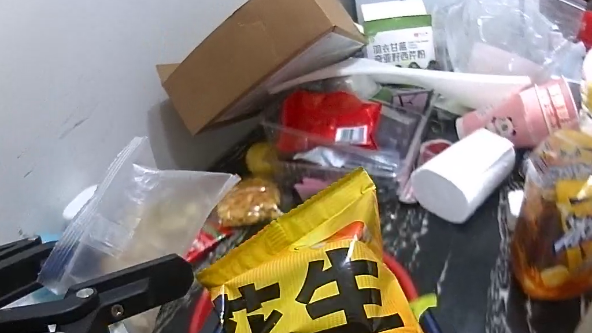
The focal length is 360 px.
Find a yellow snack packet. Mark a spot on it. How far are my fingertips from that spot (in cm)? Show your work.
Where the fingertips would meet: at (331, 316), depth ≈ 12.9 cm
Yellow snack packet: at (308, 299), depth ≈ 10.2 cm
Ahead = object depth - fingertip depth = 10.2 - 12.9 = -2.7 cm
Right of the fingertips ≈ -0.7 cm
Down from the fingertips ≈ -1.3 cm
Total distance = √(ahead² + right² + down²) = √((-2.7)² + (-0.7)² + (-1.3)²) = 3.1 cm
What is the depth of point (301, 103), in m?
0.482
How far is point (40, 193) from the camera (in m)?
0.330
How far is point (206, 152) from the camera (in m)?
0.597
